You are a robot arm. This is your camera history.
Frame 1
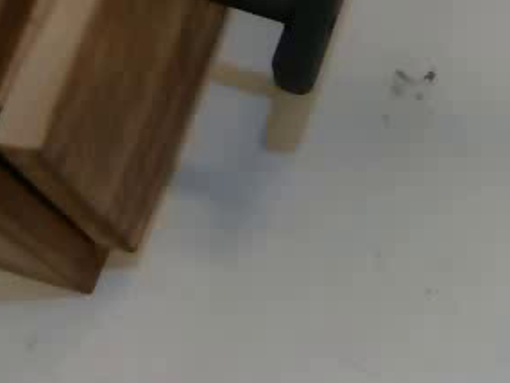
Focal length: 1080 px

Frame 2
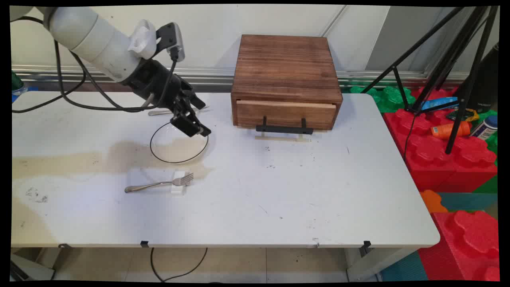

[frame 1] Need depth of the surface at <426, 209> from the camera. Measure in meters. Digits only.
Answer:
0.428
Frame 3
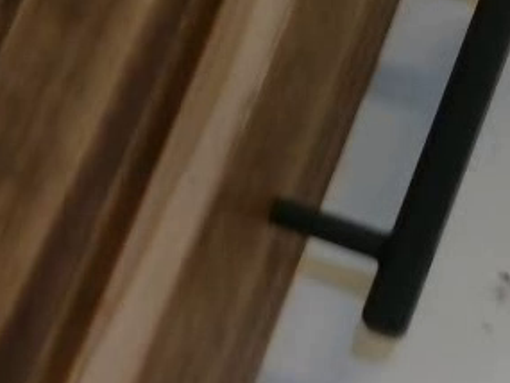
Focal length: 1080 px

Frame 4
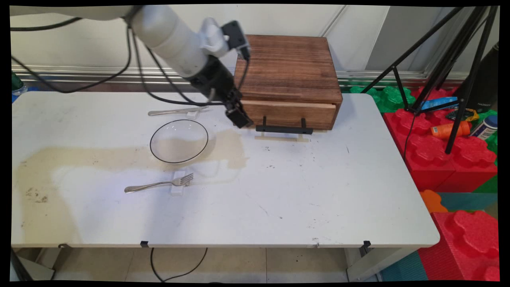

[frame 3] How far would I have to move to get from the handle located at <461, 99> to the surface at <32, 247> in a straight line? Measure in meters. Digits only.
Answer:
0.144
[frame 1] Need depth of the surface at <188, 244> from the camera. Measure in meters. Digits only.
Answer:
0.441
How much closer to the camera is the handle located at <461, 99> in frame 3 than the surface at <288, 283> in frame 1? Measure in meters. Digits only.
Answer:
0.076
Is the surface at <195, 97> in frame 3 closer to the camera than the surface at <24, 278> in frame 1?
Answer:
yes
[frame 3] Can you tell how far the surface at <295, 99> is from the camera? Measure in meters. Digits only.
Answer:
0.356
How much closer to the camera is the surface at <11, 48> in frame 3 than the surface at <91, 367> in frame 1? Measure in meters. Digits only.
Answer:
0.111
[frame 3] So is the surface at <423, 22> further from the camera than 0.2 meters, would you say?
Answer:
yes
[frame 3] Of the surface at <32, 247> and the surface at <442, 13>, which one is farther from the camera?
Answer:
surface at <442, 13>
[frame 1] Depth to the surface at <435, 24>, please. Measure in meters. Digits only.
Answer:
0.455
